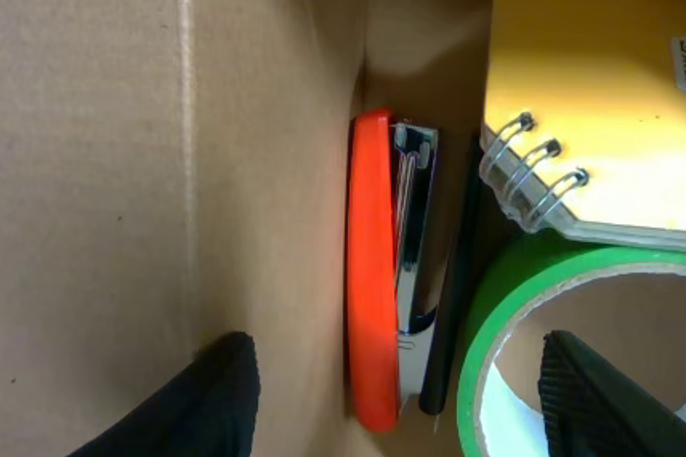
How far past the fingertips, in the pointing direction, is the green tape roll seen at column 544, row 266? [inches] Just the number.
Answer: 1.2
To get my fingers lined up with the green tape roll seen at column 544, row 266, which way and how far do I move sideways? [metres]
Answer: right 0.034
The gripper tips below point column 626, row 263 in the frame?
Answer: yes
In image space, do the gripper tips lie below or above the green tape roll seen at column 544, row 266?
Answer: below
